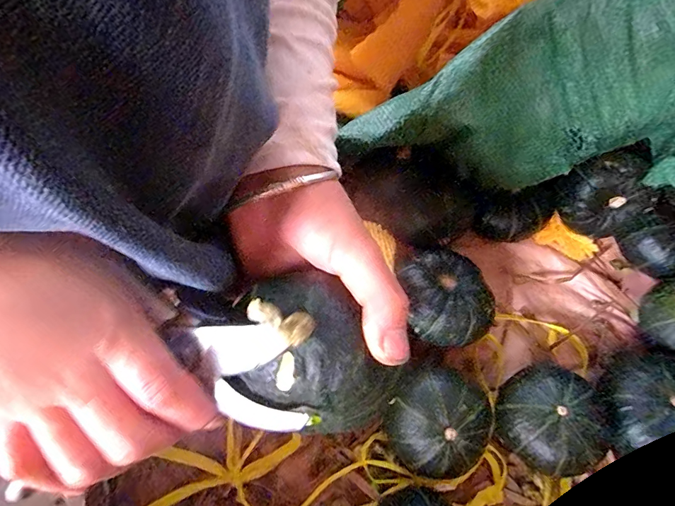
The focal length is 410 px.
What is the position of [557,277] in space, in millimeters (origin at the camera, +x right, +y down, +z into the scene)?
(245, 27, 457)

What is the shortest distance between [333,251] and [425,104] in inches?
9.26

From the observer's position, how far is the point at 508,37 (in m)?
0.341

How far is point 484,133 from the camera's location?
14.58 inches

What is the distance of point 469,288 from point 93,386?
12.42 inches

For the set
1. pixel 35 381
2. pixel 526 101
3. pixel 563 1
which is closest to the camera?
pixel 35 381

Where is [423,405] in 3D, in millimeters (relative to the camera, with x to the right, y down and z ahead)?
(71, 127, 342)

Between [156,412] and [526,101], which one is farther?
[526,101]

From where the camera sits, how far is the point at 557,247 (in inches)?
18.62

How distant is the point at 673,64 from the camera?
0.305 meters

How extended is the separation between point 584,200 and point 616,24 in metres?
0.163

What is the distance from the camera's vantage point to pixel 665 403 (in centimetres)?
35.3

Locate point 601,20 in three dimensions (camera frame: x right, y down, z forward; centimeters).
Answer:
(20.5, -18.1, 32.0)

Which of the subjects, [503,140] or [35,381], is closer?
[35,381]

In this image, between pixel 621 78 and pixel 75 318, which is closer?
pixel 75 318

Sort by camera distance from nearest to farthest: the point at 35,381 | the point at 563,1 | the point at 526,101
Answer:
the point at 35,381, the point at 563,1, the point at 526,101

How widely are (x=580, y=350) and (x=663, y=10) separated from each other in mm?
299

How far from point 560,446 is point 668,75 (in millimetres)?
303

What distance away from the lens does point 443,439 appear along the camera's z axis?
333 mm

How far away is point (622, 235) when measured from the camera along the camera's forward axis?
44.1 centimetres

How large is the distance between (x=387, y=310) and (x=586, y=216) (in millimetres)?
345

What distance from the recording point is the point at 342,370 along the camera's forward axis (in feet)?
0.604

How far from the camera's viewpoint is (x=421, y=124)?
1.249ft
